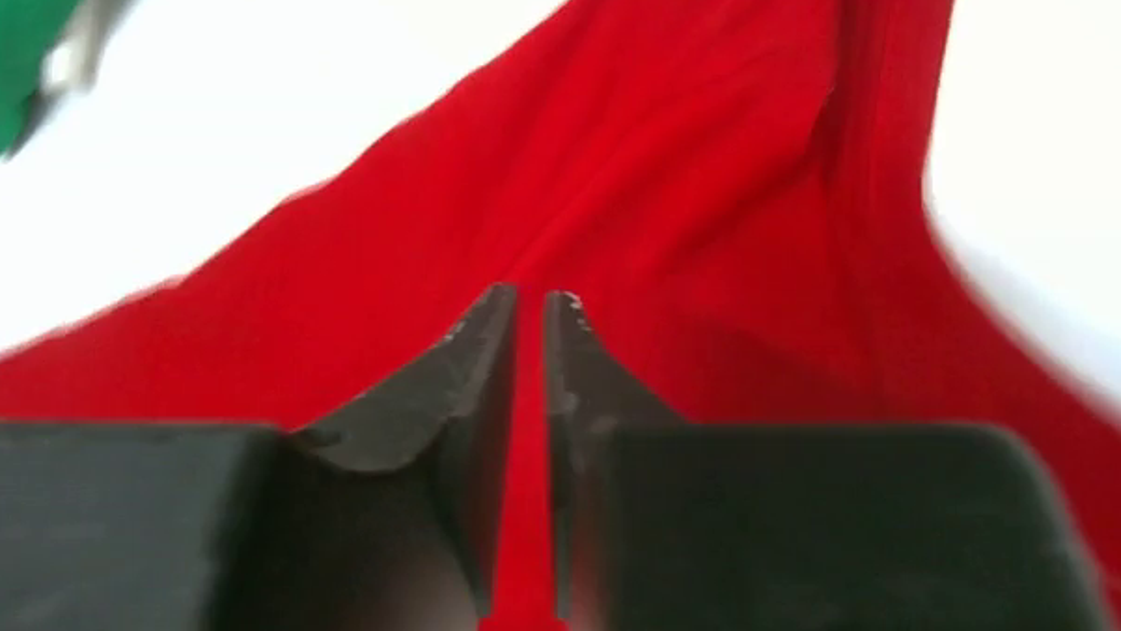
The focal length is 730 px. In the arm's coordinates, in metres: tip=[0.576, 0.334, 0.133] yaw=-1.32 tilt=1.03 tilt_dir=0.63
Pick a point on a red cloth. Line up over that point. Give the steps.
Red cloth: at (692, 154)
Spot straight below the gripper: (684, 290)
Offset right in the image ≈ 0.004 m
Offset up in the image ≈ 0.040 m
Image right, in the arm's axes = (cos(yaw), sin(yaw)) = (cos(-1.32), sin(-1.32)) = (0.248, -0.969)
Image up, in the arm's axes = (-sin(yaw), cos(yaw)) = (0.969, 0.248)
Move = offset right * image right + offset up * image up = 0.004 * (0.248, -0.969) + 0.040 * (0.969, 0.248) = (0.040, 0.006) m
Goal = tip + move = (0.576, 0.334) + (0.040, 0.006) = (0.616, 0.340) m
Distance to move = sqrt(0.040^2 + 0.006^2) = 0.040 m
Lined up already (within 0.02 m)? 0.040 >= 0.02, so no
